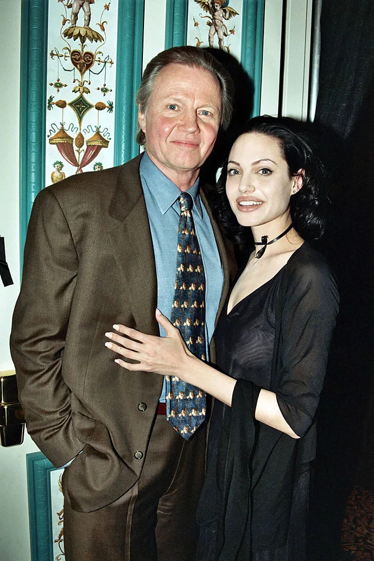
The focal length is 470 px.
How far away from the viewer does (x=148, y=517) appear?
1.34 meters

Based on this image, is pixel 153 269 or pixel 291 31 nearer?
pixel 153 269

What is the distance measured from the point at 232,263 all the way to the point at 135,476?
684 millimetres

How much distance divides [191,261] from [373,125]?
630 millimetres

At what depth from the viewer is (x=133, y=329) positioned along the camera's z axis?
4.02 feet

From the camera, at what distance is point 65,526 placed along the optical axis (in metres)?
1.32

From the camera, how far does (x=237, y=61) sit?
171 cm

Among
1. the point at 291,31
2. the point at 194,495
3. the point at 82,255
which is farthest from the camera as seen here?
the point at 291,31

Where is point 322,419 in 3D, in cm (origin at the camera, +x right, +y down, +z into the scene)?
(42, 43, 145)

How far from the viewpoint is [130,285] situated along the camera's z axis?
1.21m

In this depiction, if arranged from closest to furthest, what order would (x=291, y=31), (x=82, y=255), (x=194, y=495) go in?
(x=82, y=255) < (x=194, y=495) < (x=291, y=31)

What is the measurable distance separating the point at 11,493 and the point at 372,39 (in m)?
1.74

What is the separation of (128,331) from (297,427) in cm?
50

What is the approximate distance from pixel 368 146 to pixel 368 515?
1088 mm

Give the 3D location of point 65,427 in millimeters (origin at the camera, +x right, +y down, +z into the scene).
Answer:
(-322, 390, 1240)

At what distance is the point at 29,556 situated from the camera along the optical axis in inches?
61.5

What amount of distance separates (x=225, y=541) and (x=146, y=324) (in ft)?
2.09

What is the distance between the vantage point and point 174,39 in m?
1.57

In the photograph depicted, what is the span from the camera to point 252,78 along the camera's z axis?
1.75 metres

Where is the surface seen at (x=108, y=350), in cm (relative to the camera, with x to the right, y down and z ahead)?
(-21, 19, 124)

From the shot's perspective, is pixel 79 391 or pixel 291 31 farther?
pixel 291 31

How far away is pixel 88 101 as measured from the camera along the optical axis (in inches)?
57.6
